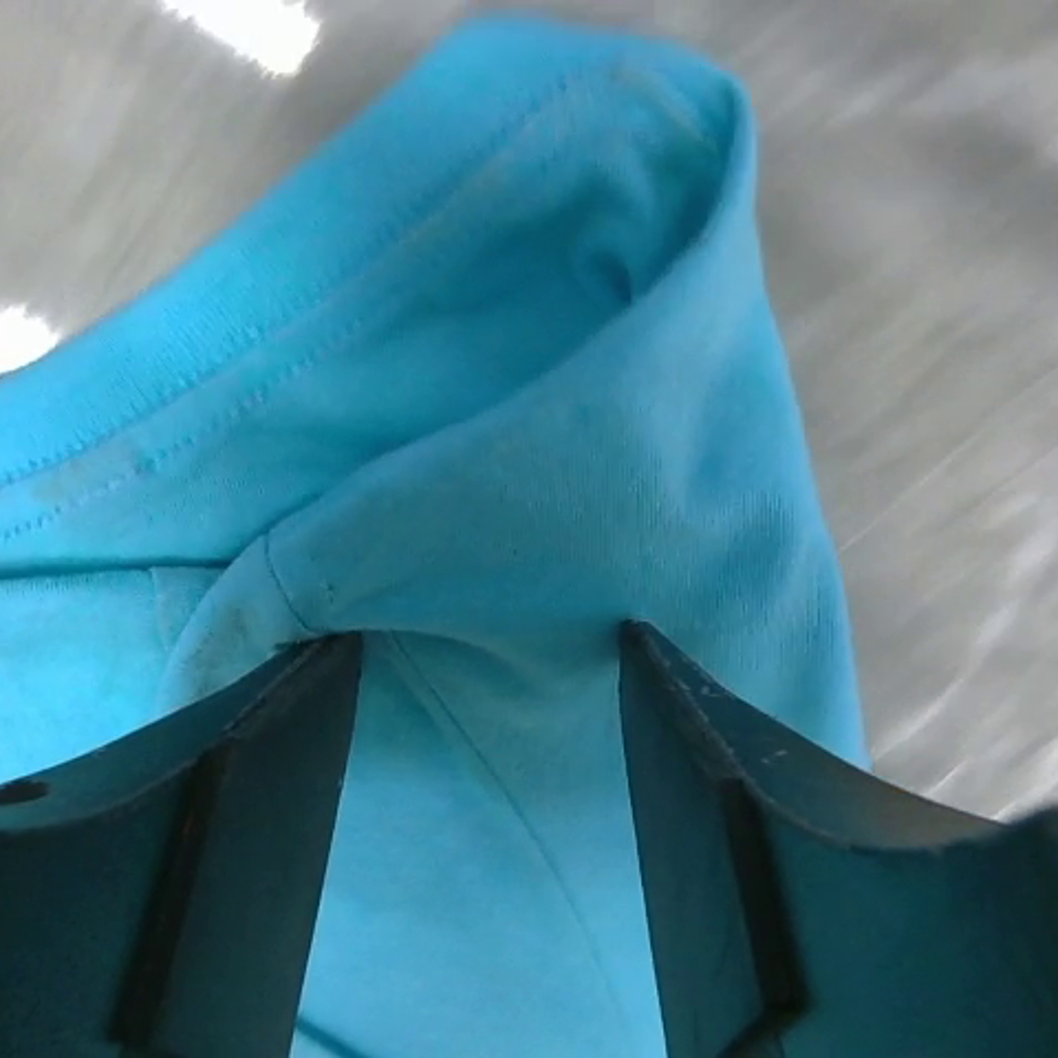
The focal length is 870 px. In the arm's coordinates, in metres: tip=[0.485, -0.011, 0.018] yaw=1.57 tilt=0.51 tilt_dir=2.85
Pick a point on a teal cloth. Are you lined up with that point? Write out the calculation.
Teal cloth: pixel (461, 408)
Spot straight below the gripper: (485, 637)
Gap right in the image ~ -0.003 m
Gap up in the image ~ 0.040 m
Image right, in the arm's axes = (cos(yaw), sin(yaw)) = (cos(1.57), sin(1.57)) = (0.001, 1.000)
Image up, in the arm's axes = (-sin(yaw), cos(yaw)) = (-1.000, 0.001)
Move = gap right * image right + gap up * image up = -0.003 * (0.001, 1.000) + 0.040 * (-1.000, 0.001) = (-0.040, -0.003) m
New position = tip + move = (0.485, -0.011) + (-0.040, -0.003) = (0.445, -0.014) m
Distance to move = sqrt((-0.040)**2 + (-0.003)**2) = 0.040 m
Lined up (within 0.02 m)? 0.040 >= 0.02, so no
